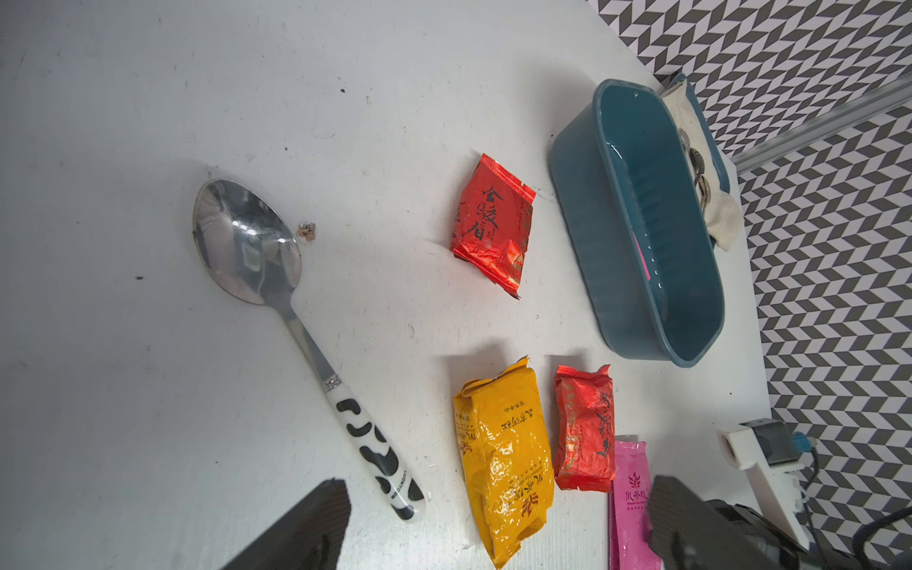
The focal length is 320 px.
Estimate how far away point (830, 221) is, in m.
0.630
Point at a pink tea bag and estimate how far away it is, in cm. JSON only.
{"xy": [634, 468], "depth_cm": 30.8}
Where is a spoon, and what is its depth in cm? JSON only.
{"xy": [245, 240], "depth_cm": 13.8}
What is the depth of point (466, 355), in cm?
21.9
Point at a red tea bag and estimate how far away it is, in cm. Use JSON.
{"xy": [489, 242], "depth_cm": 21.9}
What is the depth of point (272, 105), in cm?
17.2
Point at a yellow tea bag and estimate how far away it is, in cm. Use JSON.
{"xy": [501, 434], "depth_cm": 19.7}
